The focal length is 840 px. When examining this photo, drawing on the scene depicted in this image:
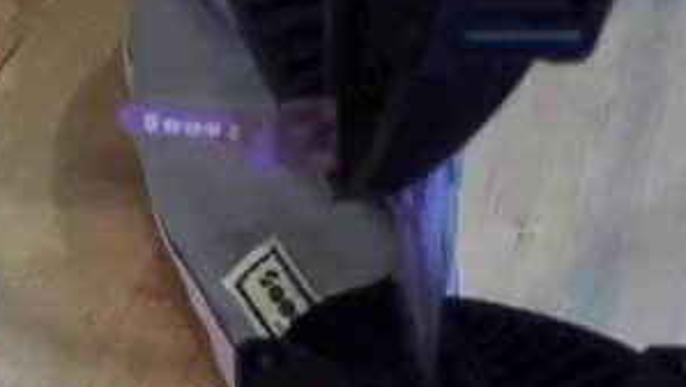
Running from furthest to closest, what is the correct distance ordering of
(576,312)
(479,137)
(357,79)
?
(479,137) → (576,312) → (357,79)

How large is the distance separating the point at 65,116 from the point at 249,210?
0.136 meters

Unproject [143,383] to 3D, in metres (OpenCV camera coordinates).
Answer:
(-0.066, 0.063, 0.270)

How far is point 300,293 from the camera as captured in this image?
0.694 feet

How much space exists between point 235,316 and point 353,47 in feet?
0.308

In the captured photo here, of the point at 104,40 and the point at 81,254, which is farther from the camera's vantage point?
the point at 104,40

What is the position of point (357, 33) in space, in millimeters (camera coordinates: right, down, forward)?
(2, -26, 141)

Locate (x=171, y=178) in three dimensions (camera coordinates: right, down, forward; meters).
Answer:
(-0.046, -0.004, 0.222)

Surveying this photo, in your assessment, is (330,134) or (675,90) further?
(675,90)

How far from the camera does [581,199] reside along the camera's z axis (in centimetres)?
34.1

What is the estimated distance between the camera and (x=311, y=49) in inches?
7.09

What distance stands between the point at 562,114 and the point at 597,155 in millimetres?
22

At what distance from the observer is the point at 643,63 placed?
1.250 ft

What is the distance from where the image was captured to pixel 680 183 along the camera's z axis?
354 millimetres

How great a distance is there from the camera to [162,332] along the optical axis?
280mm

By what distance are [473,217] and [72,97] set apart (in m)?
0.161

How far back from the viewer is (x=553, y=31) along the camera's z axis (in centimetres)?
12.9

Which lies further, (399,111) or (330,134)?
(330,134)

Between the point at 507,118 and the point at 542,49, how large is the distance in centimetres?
22.7

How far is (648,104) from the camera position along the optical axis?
1.214ft

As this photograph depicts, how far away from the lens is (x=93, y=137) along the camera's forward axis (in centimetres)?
31.3

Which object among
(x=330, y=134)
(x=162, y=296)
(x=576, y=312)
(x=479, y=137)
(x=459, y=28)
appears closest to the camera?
(x=459, y=28)

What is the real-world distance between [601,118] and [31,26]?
23.6 cm
